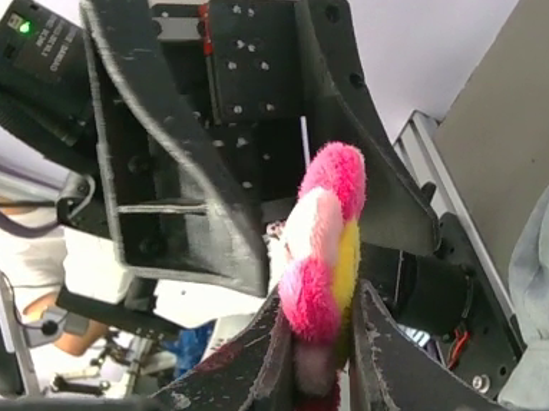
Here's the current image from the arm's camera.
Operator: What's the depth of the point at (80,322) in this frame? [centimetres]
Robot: approximately 86.9 cm
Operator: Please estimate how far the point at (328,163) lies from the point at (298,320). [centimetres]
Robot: approximately 3.5 cm
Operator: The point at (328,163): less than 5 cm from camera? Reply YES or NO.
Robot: NO
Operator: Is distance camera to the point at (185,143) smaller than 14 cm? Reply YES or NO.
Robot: NO
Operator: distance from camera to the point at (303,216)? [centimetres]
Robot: approximately 11.4 cm
